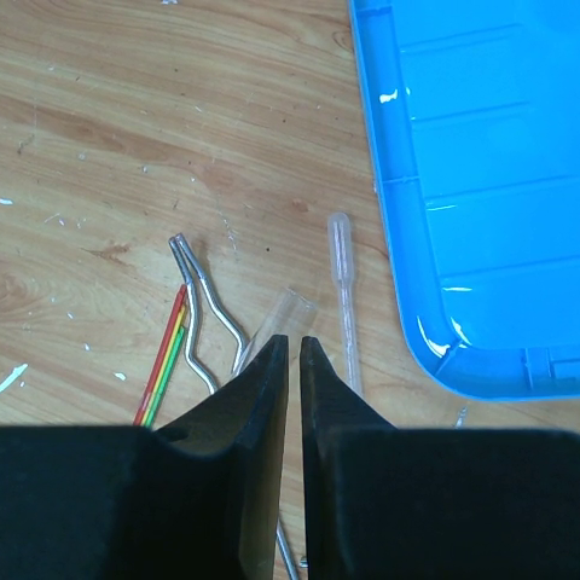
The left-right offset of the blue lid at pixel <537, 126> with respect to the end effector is 0.122 meters to the right.
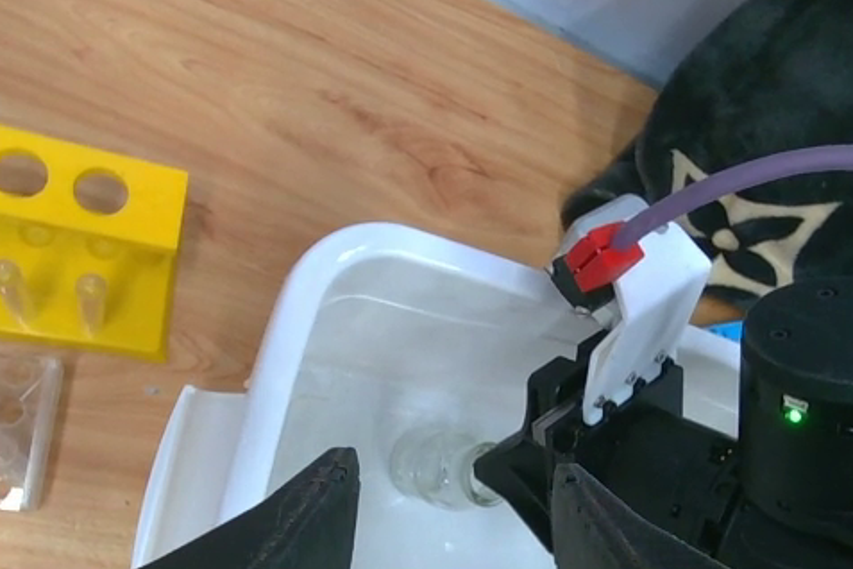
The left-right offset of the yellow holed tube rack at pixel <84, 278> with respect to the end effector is 0.165 meters to the left.
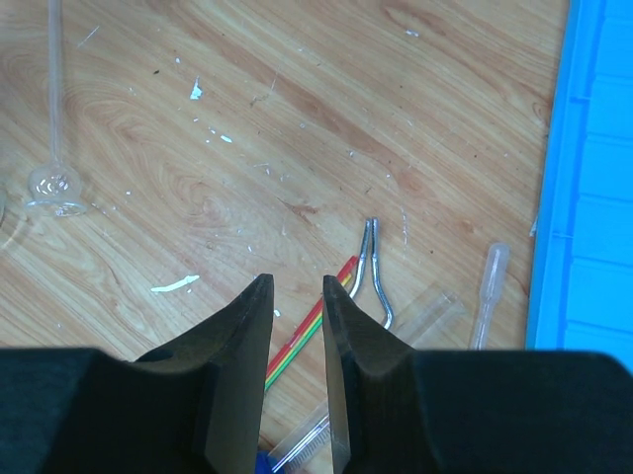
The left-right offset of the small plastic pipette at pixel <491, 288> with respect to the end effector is 0.122 meters to the right.
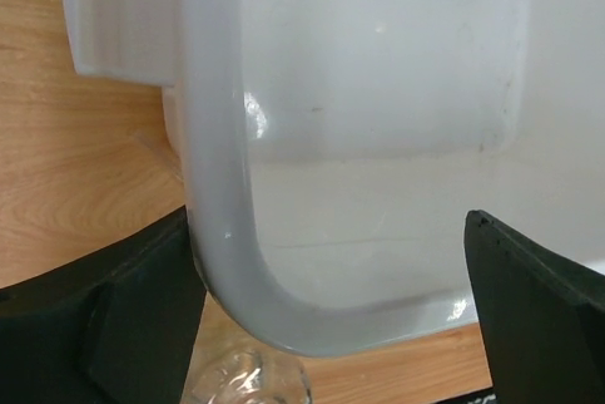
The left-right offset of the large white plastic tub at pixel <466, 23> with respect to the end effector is 0.089 meters to the right.
